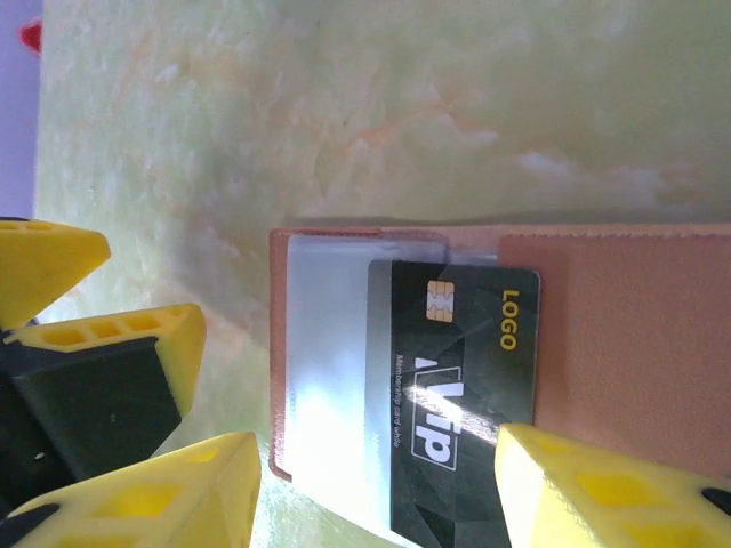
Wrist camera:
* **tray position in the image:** Tray not found.
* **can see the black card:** True.
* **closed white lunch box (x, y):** Not visible.
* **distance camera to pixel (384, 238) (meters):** 0.146
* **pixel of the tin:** No tin in this image.
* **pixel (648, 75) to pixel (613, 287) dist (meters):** 0.049
